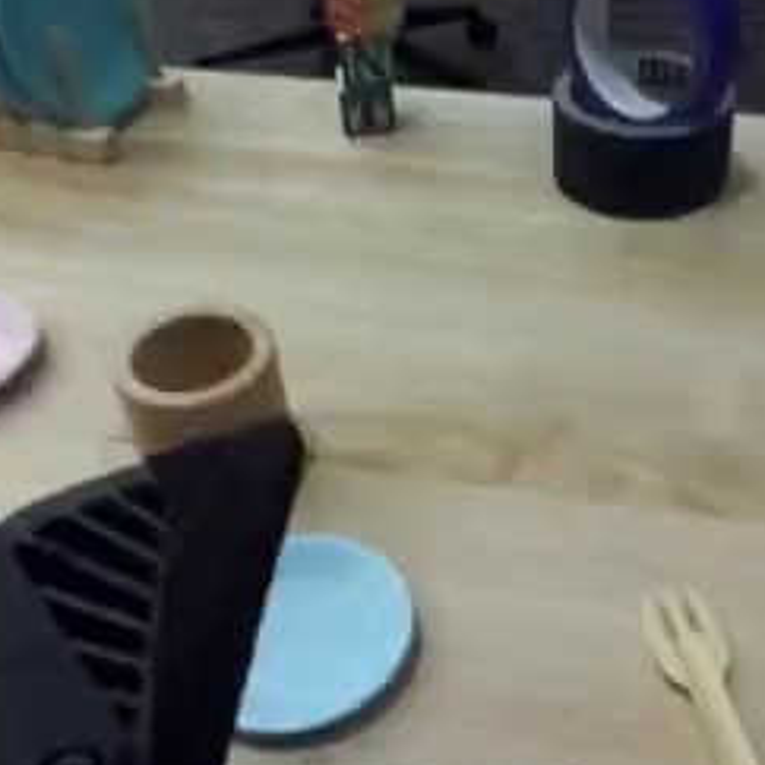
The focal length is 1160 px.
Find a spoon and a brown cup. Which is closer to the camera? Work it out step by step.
Spoon: at (681, 630), depth ≈ 39.2 cm
Brown cup: at (197, 380), depth ≈ 44.1 cm
Comparison: 39.2 < 44.1
Closer: spoon
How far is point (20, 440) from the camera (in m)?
0.468
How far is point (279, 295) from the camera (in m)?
0.539
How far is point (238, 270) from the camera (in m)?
0.555
